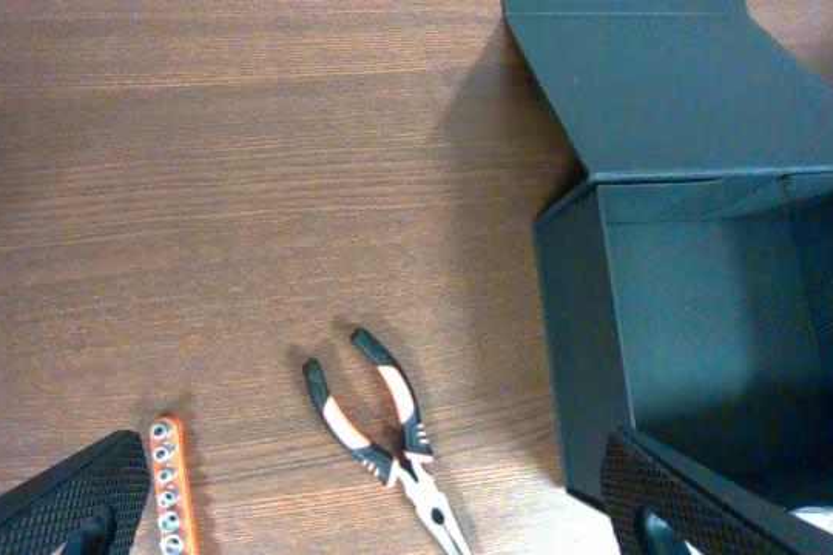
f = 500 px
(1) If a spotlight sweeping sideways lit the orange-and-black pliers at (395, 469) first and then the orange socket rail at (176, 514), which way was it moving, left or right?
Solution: left
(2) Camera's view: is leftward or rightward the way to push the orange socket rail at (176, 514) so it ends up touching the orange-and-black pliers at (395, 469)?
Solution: rightward
